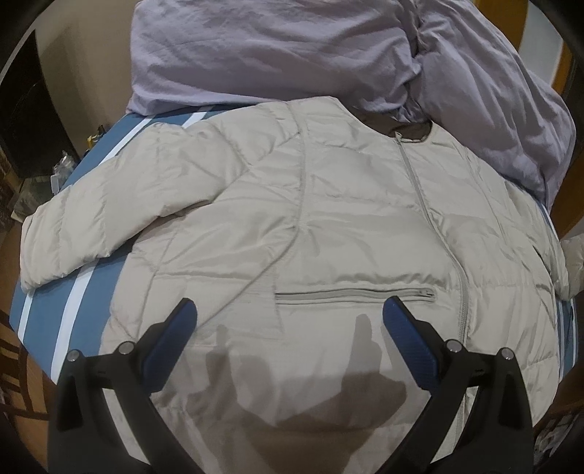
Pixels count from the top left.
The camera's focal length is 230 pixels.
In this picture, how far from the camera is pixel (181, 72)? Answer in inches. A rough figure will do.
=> 12 in.
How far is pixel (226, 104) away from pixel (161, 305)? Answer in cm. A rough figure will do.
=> 36 cm.
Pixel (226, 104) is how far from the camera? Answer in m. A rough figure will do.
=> 0.35 m.
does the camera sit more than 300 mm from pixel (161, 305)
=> No.
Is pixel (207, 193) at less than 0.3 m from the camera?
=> Yes.
